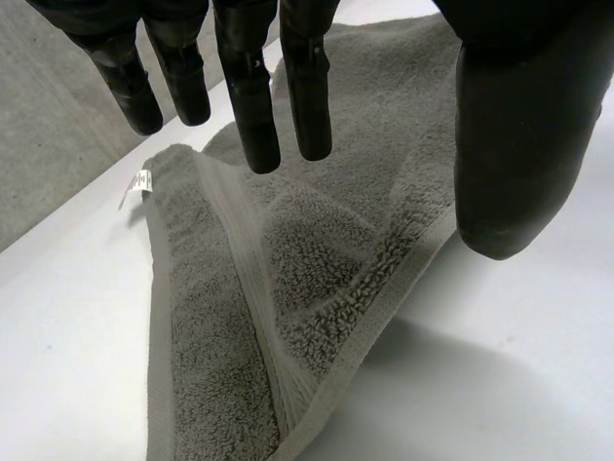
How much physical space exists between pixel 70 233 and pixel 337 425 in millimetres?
460

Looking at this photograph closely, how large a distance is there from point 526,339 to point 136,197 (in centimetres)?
43.8

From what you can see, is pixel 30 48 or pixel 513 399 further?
pixel 30 48

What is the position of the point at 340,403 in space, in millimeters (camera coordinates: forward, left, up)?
(154, -14, -70)

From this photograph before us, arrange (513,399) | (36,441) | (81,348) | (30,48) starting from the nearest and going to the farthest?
(513,399), (36,441), (81,348), (30,48)

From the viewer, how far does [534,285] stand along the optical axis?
16.0cm

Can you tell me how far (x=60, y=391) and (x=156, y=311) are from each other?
0.250 ft

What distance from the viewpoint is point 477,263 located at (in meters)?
0.178

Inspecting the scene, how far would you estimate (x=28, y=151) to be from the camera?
0.576 meters

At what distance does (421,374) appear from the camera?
151 millimetres

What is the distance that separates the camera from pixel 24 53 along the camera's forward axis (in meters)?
0.557

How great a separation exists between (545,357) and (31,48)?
72.2 centimetres

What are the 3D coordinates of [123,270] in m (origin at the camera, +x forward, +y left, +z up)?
(0.332, 0.160, -0.035)

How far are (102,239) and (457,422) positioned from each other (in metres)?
0.396

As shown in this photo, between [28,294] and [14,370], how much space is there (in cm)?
12.6

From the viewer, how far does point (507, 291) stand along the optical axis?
0.162 m

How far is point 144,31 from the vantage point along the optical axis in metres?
0.667

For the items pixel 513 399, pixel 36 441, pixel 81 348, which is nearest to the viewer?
pixel 513 399

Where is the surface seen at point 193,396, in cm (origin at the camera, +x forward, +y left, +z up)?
(18.7, 5.6, -8.2)

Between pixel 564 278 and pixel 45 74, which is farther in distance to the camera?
pixel 45 74

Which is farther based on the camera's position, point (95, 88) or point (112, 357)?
point (95, 88)

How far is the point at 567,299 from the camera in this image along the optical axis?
5.96 inches

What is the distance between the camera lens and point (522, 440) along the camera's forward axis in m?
0.124
